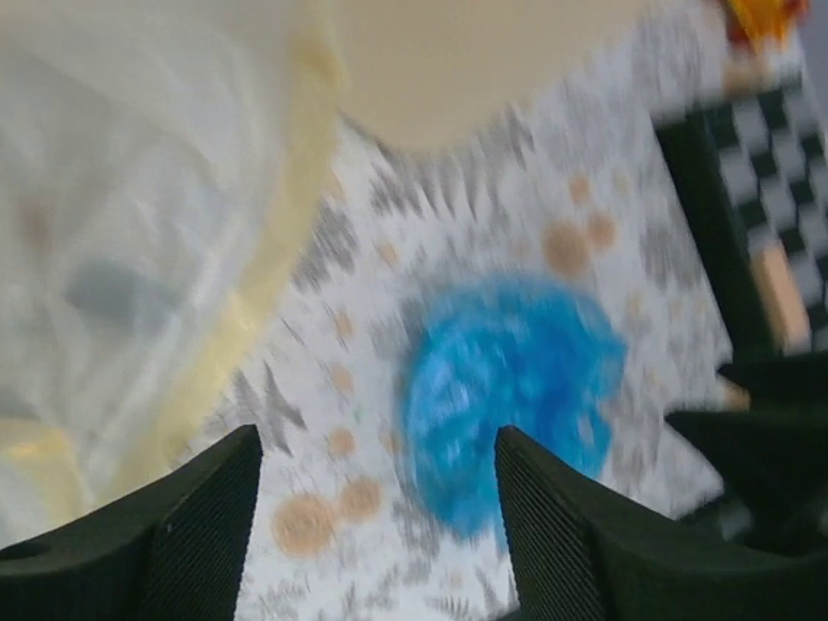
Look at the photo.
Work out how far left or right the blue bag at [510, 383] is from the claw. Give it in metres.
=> Right 0.085 metres.
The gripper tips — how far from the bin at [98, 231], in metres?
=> 0.255 metres.
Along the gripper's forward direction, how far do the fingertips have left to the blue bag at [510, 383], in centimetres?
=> 17.5 centimetres.
